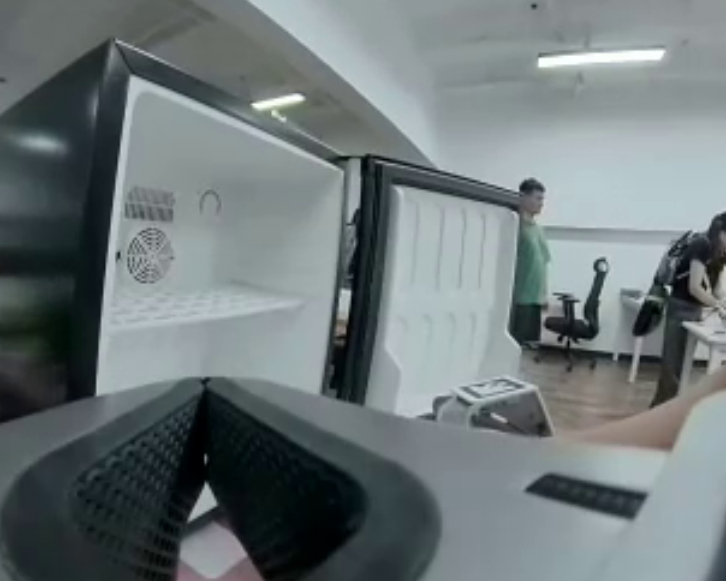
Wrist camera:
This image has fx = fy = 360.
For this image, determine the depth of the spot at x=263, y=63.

345.9 cm

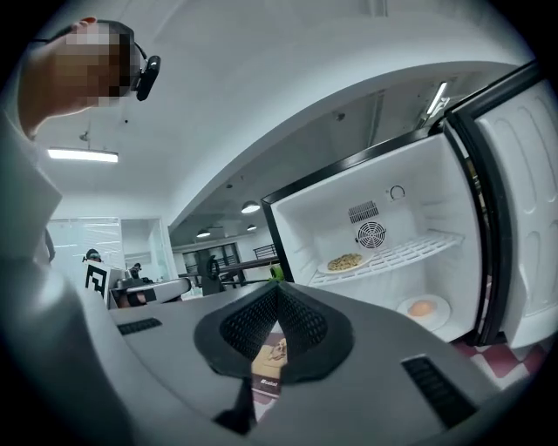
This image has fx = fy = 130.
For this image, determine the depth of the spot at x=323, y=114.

105.1 cm

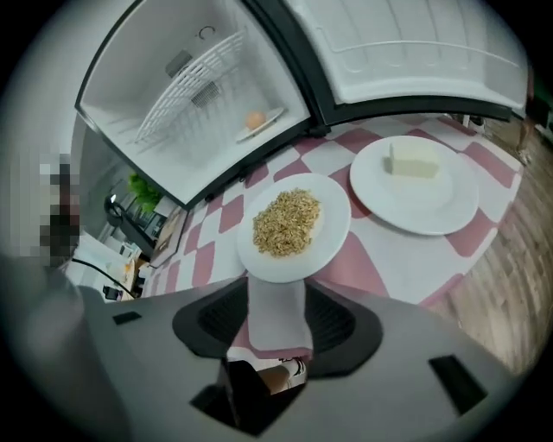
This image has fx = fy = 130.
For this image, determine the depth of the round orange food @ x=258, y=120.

29.4 cm

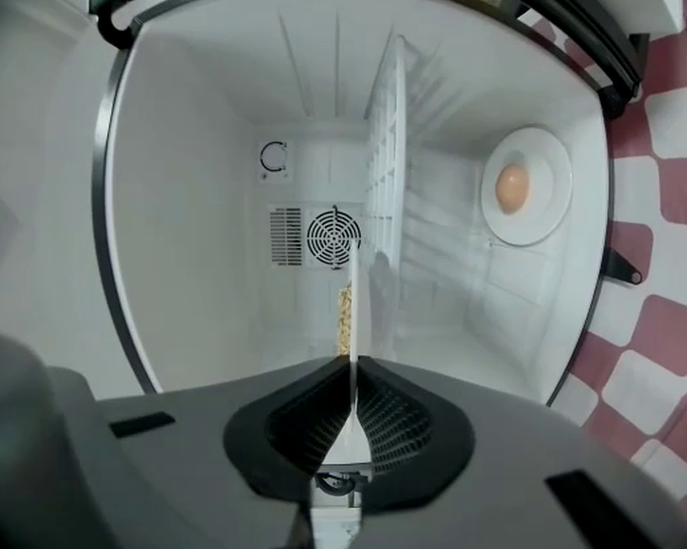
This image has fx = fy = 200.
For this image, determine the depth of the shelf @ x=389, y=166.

14.4 cm

